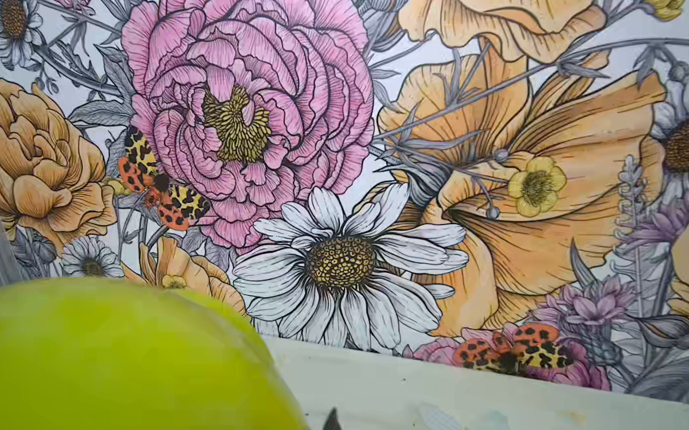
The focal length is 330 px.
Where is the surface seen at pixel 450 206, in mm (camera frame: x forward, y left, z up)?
(438, -130, 7)

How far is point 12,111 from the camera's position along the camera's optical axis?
46.3 centimetres

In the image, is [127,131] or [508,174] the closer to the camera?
[508,174]

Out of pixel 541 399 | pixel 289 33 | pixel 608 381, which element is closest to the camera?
pixel 289 33

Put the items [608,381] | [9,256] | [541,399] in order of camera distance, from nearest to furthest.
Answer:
1. [541,399]
2. [608,381]
3. [9,256]

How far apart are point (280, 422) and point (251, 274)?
463 mm

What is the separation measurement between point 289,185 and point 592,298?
41.7 cm

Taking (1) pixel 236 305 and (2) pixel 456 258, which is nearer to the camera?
(2) pixel 456 258

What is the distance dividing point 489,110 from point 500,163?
2.34 inches

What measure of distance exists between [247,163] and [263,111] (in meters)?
0.07

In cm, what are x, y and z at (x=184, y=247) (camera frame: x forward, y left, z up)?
(49.9, 26.0, -5.0)

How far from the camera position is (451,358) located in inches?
19.82

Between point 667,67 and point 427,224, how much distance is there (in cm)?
26.1

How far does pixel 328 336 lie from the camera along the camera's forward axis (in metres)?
0.52

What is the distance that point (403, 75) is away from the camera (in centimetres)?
40.4

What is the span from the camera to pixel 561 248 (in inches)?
17.32

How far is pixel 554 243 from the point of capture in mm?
439

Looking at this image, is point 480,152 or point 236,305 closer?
point 480,152

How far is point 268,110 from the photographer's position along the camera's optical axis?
42.9 cm

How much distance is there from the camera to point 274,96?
1.388ft

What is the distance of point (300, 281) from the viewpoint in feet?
1.61

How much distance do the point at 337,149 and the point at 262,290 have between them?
0.24 metres

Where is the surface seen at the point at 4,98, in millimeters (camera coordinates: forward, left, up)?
(458, 518, 168)
